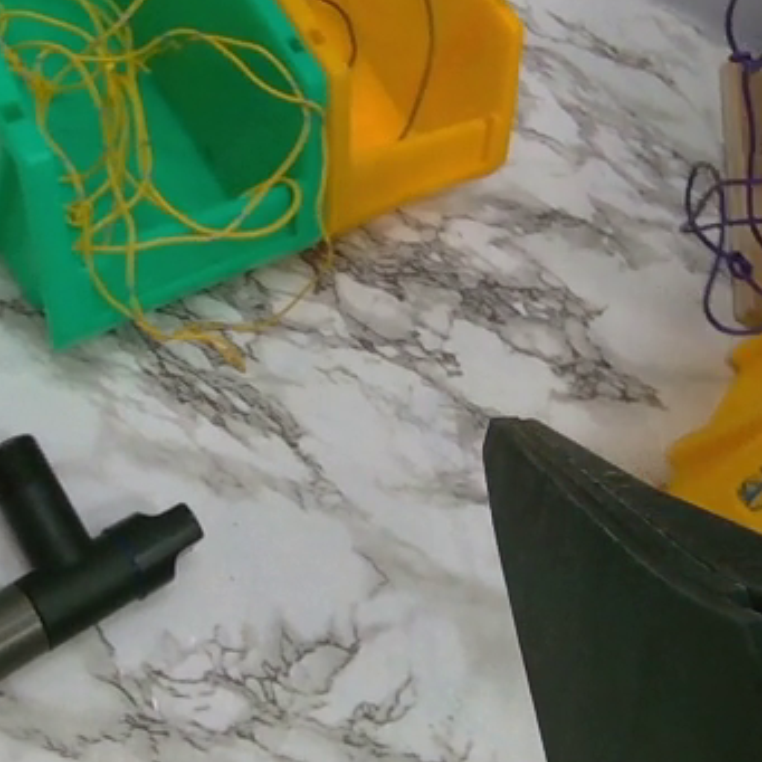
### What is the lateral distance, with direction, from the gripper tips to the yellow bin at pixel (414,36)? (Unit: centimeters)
7.4 cm to the right

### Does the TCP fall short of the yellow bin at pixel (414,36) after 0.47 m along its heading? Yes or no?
no

